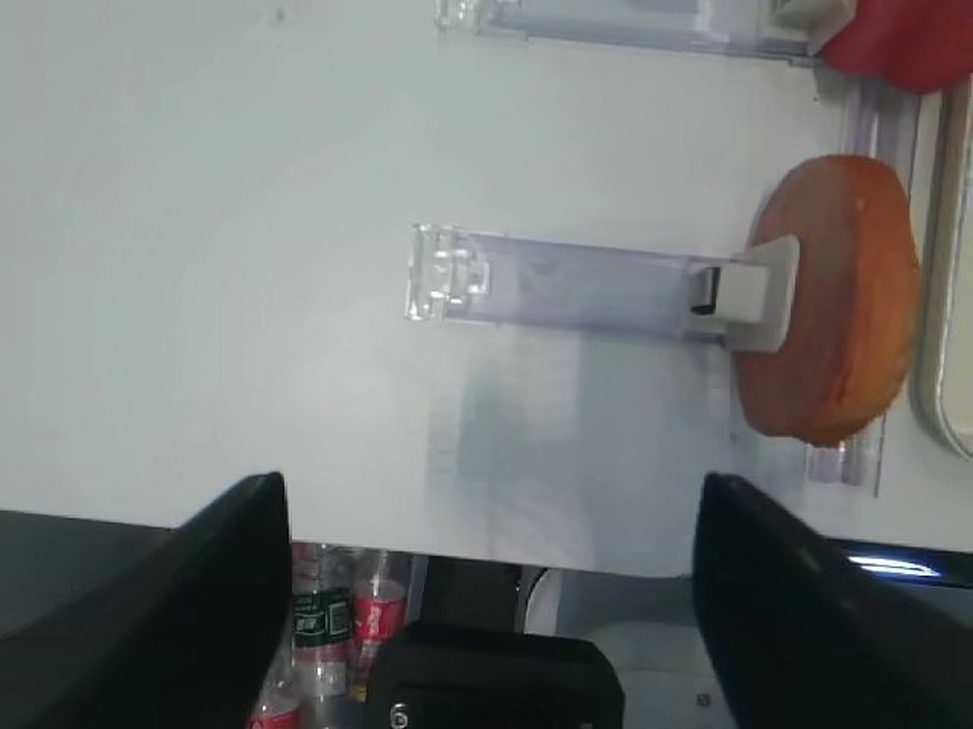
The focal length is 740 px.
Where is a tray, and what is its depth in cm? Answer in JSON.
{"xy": [944, 380], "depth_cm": 29.6}
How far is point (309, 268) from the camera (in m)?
0.29
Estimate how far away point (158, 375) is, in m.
0.29
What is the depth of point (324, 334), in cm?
29.3
